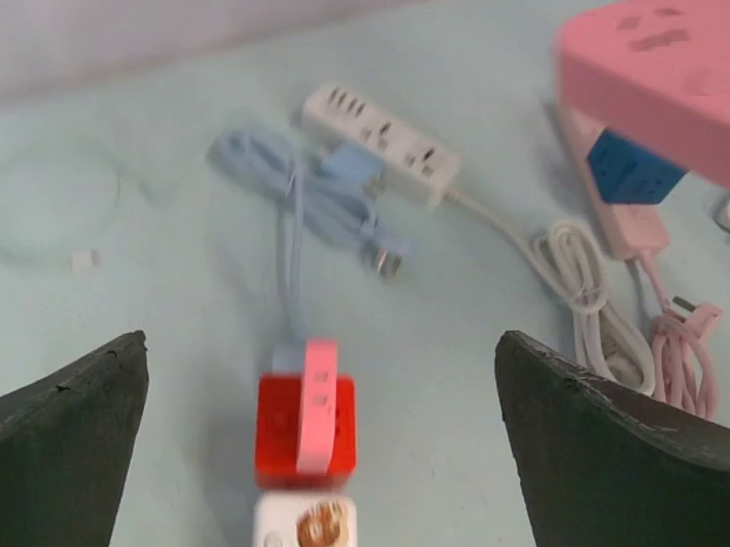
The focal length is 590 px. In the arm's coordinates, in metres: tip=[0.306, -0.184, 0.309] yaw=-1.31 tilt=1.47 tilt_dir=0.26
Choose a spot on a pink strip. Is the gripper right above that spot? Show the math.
Pink strip: at (320, 361)
Going straight down, the gripper lands at: (306, 523)
Gap right in the picture ~ 0.005 m
Gap up in the picture ~ 0.068 m
Picture right, in the arm's axes = (cos(yaw), sin(yaw)) = (cos(-1.31), sin(-1.31)) = (0.258, -0.966)
Picture up, in the arm's axes = (-sin(yaw), cos(yaw)) = (0.966, 0.258)
Move = gap right * picture right + gap up * picture up = 0.005 * (0.258, -0.966) + 0.068 * (0.966, 0.258) = (0.067, 0.013) m
Target = tip + move = (0.306, -0.184) + (0.067, 0.013) = (0.373, -0.171) m
Distance to move = sqrt(0.067**2 + 0.013**2) = 0.068 m
Lined up (within 0.02 m)? 0.068 >= 0.02, so no
